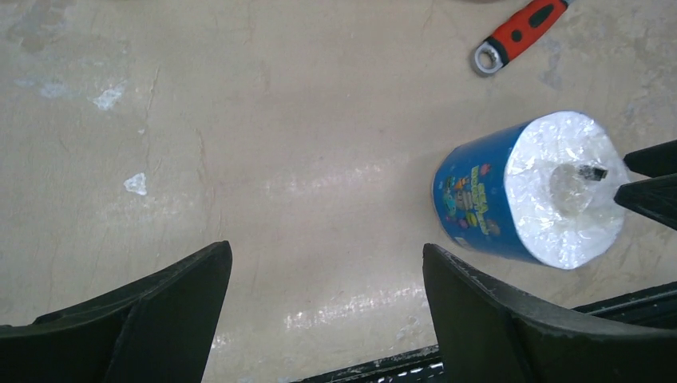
> Say the depth of the spot at pixel column 255, row 46.
about 296 millimetres
> Depth to the spot at pixel column 362, row 323, please.
about 305 millimetres
> Distance of the spot at pixel column 131, row 277 from the lens?
about 263 millimetres
> Is the spot at pixel column 319, row 286 farther from the camera than the spot at pixel column 513, row 222, or is it the other way around?
the spot at pixel column 319, row 286
> Relative to the camera, is the spot at pixel column 129, row 297 nearer than the spot at pixel column 566, row 134? Write 1 for yes and 0 for no.
1
> Could you tell me how far apart the spot at pixel column 362, row 323 and the spot at pixel column 319, row 286 really are?
about 52 millimetres
> how far is it the spot at pixel column 255, row 46 to the spot at pixel column 513, row 222
about 249 millimetres
